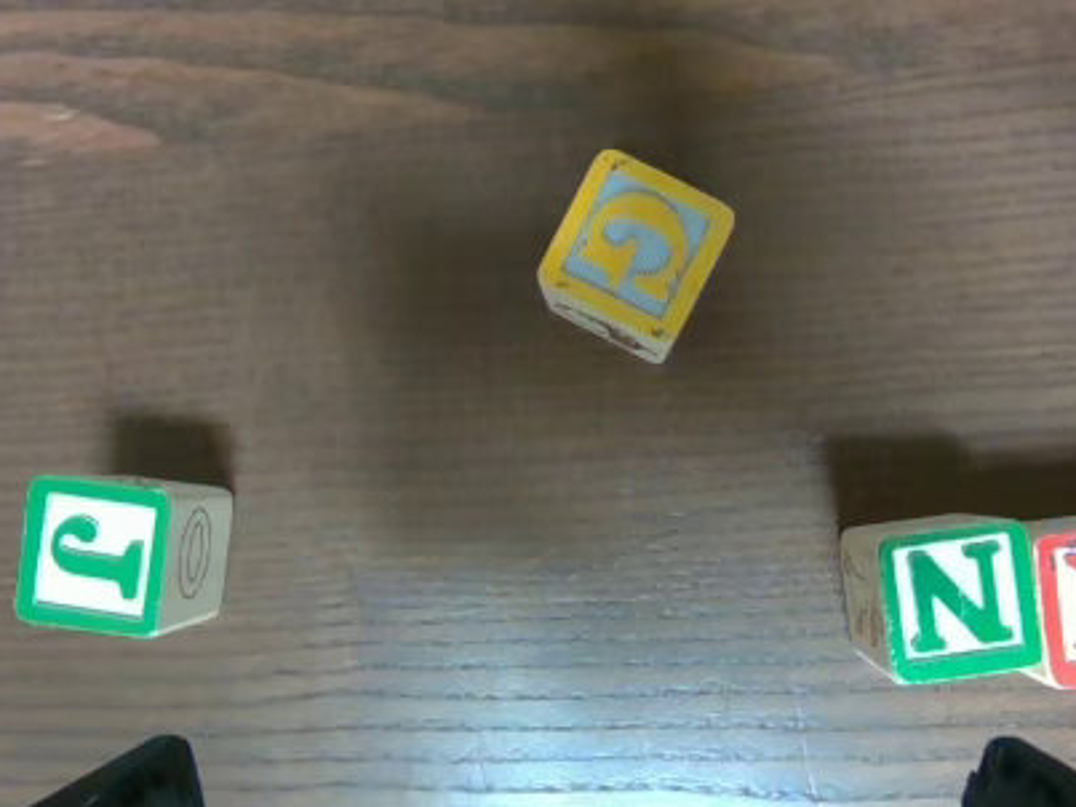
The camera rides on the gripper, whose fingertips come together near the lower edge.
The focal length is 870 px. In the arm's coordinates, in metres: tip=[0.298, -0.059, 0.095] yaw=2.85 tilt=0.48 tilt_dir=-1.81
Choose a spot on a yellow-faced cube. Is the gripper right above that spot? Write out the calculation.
Yellow-faced cube: at (639, 241)
Spot straight below the gripper: (584, 642)
Error right in the image ≈ 0.010 m
Error up in the image ≈ 0.084 m
Image right, in the arm's axes = (cos(yaw), sin(yaw)) = (cos(2.85), sin(2.85)) = (-0.958, 0.287)
Image up, in the arm's axes = (-sin(yaw), cos(yaw)) = (-0.287, -0.958)
Move = error right · image right + error up · image up = 0.010 · (-0.958, 0.287) + 0.084 · (-0.287, -0.958) = (-0.034, -0.078) m
New position = tip + move = (0.298, -0.059) + (-0.034, -0.078) = (0.264, -0.137) m
Length of the move = √((-0.034)² + (-0.078)²) = 0.085 m
Lined up (within 0.02 m)? 0.085 ≥ 0.02, so no
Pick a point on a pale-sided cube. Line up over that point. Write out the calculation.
Pale-sided cube: at (124, 546)
Spot straight below the gripper: (584, 642)
Error right in the image ≈ -0.092 m
Error up in the image ≈ 0.022 m
Image right, in the arm's axes = (cos(yaw), sin(yaw)) = (cos(2.85), sin(2.85)) = (-0.958, 0.287)
Image up, in the arm's axes = (-sin(yaw), cos(yaw)) = (-0.287, -0.958)
Move = error right · image right + error up · image up = -0.092 · (-0.958, 0.287) + 0.022 · (-0.287, -0.958) = (0.082, -0.047) m
New position = tip + move = (0.298, -0.059) + (0.082, -0.047) = (0.380, -0.106) m
Length of the move = √(0.082² + (-0.047)²) = 0.095 m
Lined up before the move (within 0.02 m)? 0.095 ≥ 0.02, so no
